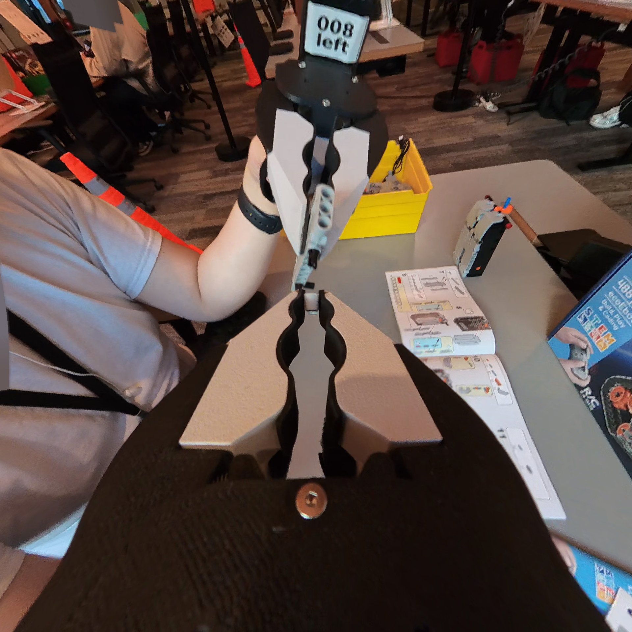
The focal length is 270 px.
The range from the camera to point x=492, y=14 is 2.60 metres.
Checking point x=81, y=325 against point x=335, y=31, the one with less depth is point x=335, y=31.
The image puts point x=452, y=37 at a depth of 3.18 metres.
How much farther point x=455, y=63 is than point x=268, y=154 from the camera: 3.20 metres.
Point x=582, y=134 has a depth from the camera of 2.03 metres.
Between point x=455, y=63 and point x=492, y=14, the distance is 0.79 metres.
